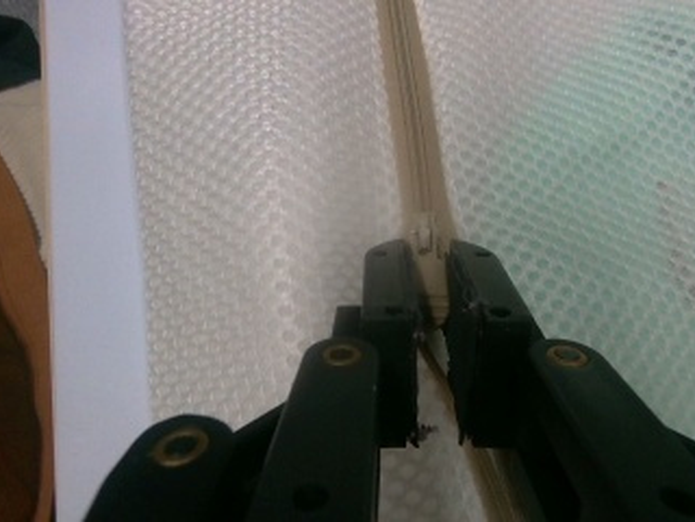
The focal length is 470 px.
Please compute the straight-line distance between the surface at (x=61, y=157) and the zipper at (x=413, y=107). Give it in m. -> approx. 0.102 meters
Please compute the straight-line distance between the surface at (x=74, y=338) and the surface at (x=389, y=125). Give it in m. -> approx. 0.102 meters
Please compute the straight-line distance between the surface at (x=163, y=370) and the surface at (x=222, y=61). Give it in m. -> approx. 0.091 meters
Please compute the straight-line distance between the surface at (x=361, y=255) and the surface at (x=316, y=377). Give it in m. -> approx. 0.057 meters
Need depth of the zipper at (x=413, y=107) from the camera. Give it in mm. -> approx. 128 millimeters
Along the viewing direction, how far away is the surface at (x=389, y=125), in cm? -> approx. 12.9 centimeters
